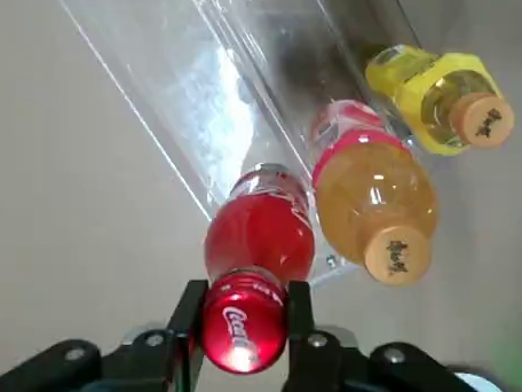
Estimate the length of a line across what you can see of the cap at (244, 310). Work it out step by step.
True size ≈ 3.0 cm
Opposite edges: (244, 271), (244, 373)
Size in the image = 373 - 271 = 102 px
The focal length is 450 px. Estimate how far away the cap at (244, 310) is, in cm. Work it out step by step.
Depth = focal length · true size / size in the image = 450 · 3.0 / 102 = 13.2 cm
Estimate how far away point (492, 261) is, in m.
0.515
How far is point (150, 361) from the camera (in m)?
0.100
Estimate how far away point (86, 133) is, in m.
0.493
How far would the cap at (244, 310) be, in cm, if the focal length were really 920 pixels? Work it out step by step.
Depth = focal length · true size / size in the image = 920 · 3.0 / 102 = 27.1 cm
